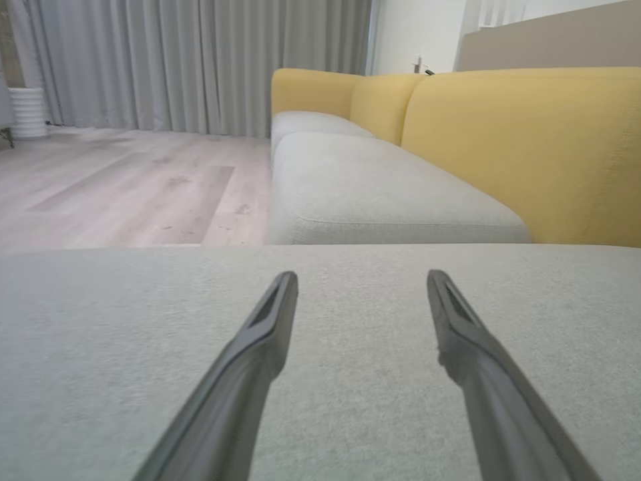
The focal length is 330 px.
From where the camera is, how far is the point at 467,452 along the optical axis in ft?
0.528

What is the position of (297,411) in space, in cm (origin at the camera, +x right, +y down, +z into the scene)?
(-1.3, 9.9, 18.7)

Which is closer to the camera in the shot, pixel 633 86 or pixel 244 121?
pixel 633 86

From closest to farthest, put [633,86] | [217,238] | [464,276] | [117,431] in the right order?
[117,431]
[464,276]
[633,86]
[217,238]

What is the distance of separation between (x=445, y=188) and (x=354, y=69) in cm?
307.3

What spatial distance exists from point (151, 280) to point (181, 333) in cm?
9.7

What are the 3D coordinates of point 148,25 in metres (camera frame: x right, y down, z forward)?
(-1.510, -1.898, 3.068)

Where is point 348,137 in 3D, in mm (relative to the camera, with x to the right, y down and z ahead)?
(117, -425, 1366)

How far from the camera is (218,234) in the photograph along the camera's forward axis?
4.226 ft

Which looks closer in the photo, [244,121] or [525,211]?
[525,211]

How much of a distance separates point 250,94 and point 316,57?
2.467 feet

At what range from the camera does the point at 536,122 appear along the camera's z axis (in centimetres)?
73.0

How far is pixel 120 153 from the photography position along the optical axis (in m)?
2.402

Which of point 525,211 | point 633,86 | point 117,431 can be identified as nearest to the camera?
point 117,431

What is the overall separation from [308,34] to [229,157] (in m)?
1.634

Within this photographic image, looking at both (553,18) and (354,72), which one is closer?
(553,18)

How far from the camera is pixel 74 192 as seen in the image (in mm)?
1634

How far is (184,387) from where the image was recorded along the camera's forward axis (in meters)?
0.201

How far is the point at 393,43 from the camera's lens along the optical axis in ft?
8.390

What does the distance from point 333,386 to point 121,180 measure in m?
1.988

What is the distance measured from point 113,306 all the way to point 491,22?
1963 mm

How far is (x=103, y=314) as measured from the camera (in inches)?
10.48

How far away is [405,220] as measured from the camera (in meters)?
0.614
